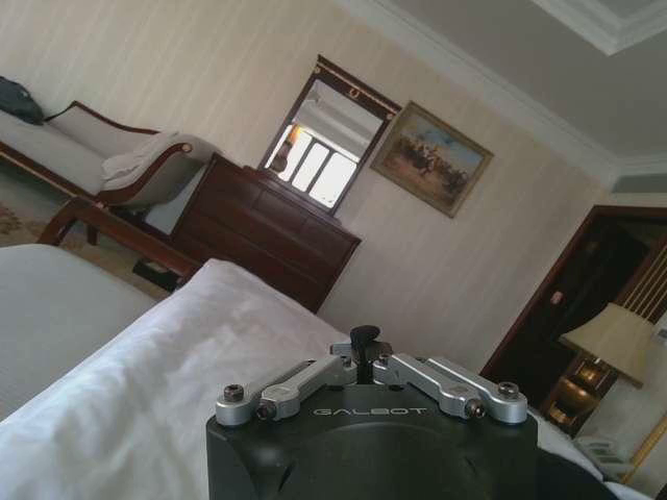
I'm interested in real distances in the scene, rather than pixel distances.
- Distance (point <413, 231>, point <528, 167>): 1.08 m
- point <552, 348> distance from viewpoint: 3.25 m
- point <149, 20> depth (from camera): 3.04 m
- range to point <563, 318>: 3.33 m
- distance from camera to point <528, 167>: 3.35 m
- depth reading for point <413, 231>: 3.37 m
- 3D distance between point <542, 360> and point <480, 255>: 0.96 m
- point <563, 318> to point <149, 20> dist: 3.96 m
